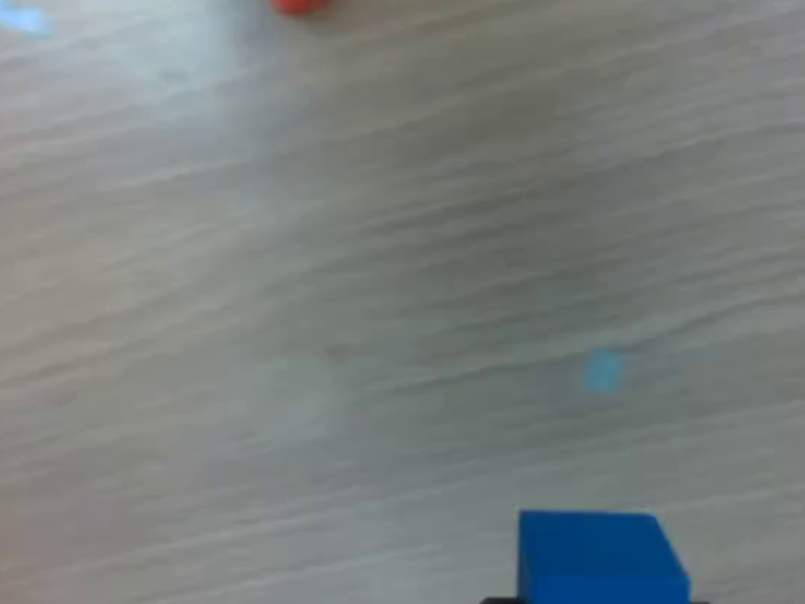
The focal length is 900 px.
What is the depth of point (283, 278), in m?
0.289
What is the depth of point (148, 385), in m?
0.301
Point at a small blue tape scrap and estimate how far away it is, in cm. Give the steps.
Location: (604, 374)
Opposite edges: (604, 349), (604, 392)
Apparent size = 392 - 349 = 43 px
Real size ≈ 1.4 cm
Depth = focal length · real size / apparent size = 900 · 1.4 / 43 = 29.3 cm
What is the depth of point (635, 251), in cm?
28.3
